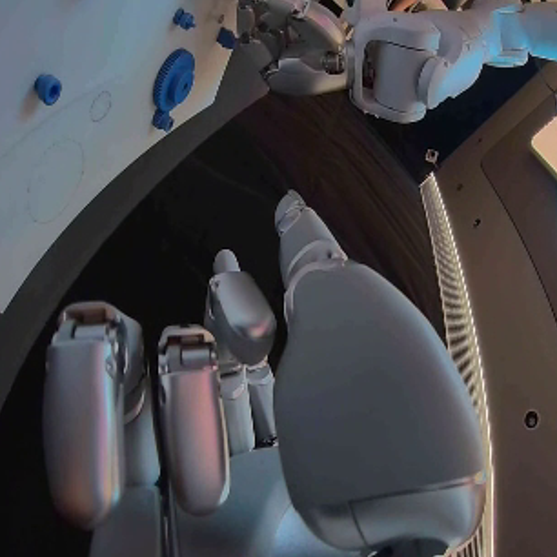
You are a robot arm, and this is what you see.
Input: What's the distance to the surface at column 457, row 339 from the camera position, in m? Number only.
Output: 1.271
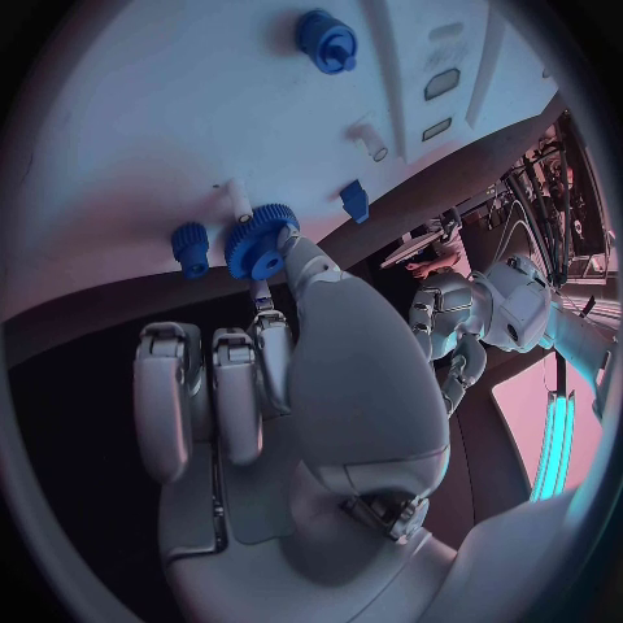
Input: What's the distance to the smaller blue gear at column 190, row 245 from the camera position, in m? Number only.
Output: 0.080
